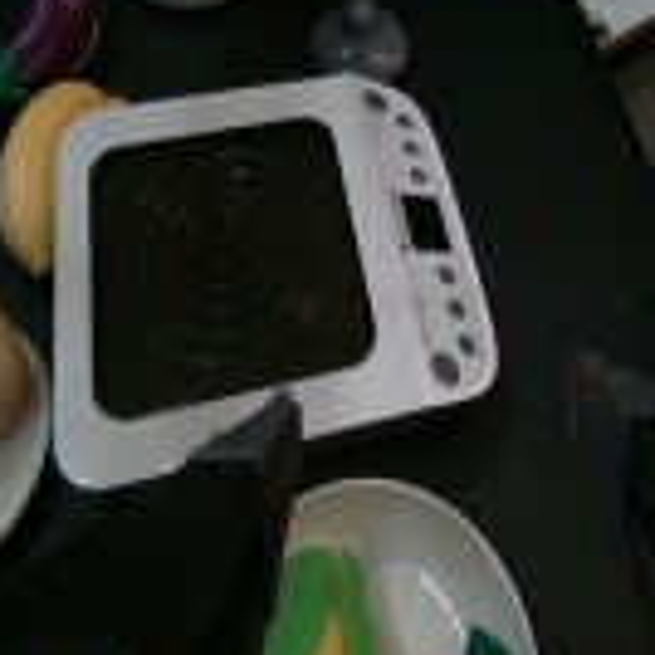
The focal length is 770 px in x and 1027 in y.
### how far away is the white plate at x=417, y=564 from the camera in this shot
Roughly 27.6 cm

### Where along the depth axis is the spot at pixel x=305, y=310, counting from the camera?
Roughly 30.1 cm

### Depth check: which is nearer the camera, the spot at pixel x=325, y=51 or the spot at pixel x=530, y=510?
The spot at pixel x=530, y=510

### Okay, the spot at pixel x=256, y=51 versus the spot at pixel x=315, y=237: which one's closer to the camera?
The spot at pixel x=315, y=237

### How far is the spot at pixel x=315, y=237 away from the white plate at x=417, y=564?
Roughly 10.7 cm

